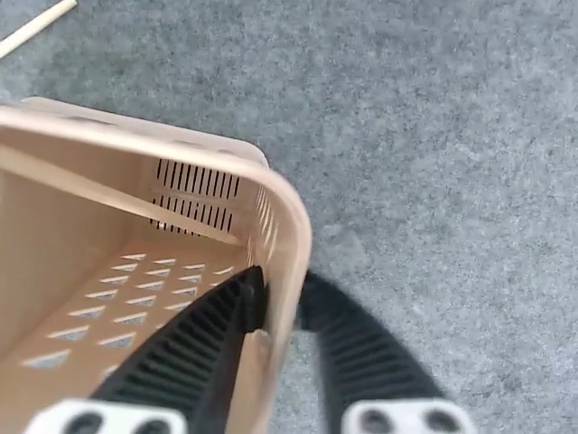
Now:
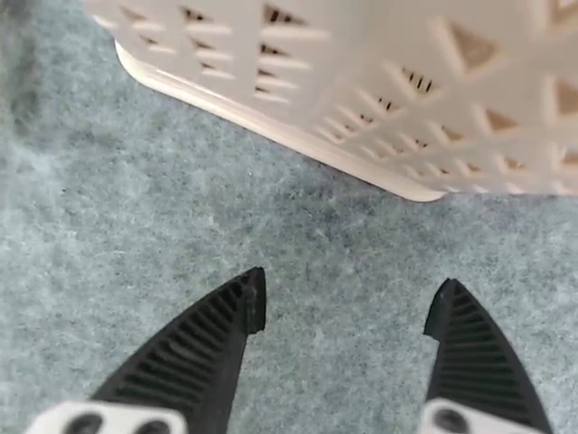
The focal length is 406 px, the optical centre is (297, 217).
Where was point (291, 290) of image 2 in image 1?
hidden
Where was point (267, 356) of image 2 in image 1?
hidden
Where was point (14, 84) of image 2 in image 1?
out of view
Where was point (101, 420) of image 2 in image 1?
on the gripper
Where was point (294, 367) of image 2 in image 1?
hidden
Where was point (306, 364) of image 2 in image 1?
hidden
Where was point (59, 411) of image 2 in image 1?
on the gripper
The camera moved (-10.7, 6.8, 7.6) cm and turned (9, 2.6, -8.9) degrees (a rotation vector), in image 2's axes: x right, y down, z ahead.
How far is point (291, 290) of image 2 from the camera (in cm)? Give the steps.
Match in image 1: hidden, so can't triangulate
Depth ≈ 16.3 cm
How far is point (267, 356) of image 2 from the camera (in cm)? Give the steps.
Match in image 1: hidden, so can't triangulate
Depth ≈ 16.2 cm
